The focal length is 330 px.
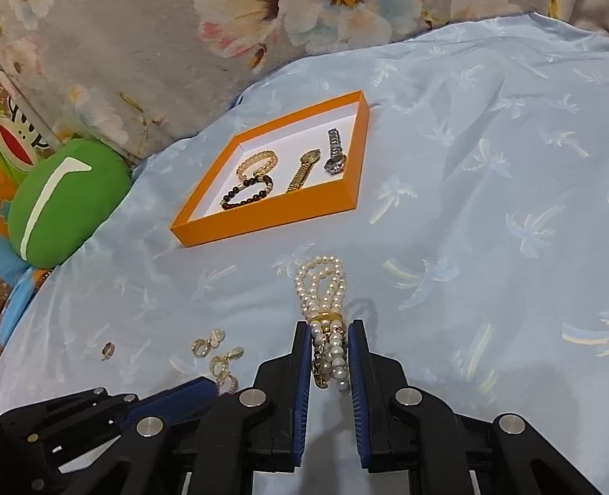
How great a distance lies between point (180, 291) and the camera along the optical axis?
30.7 centimetres

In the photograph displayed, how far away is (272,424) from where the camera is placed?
0.237ft

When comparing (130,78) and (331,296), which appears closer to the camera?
(331,296)

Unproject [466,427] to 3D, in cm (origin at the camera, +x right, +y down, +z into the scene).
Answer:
(3.9, 4.5, 6.8)

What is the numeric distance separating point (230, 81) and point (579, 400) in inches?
26.18

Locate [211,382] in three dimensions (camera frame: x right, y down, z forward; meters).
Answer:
(-0.053, 0.074, 0.171)

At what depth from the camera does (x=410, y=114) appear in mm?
357

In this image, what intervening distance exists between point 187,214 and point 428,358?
315 mm

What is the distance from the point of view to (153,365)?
24.8cm

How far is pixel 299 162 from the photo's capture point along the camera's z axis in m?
0.391

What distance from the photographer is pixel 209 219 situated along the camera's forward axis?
326 mm

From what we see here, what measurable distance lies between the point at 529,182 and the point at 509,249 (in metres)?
0.074

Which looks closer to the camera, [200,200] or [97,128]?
[200,200]

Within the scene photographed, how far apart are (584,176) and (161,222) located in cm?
50.0

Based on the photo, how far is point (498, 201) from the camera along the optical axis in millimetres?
209

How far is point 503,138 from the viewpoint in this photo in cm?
24.5

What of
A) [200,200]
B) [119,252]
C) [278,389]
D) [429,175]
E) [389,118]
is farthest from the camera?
[119,252]
